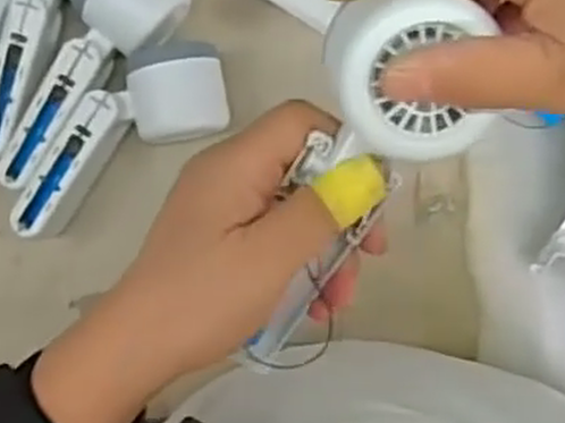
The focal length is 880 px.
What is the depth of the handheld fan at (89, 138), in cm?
56.7
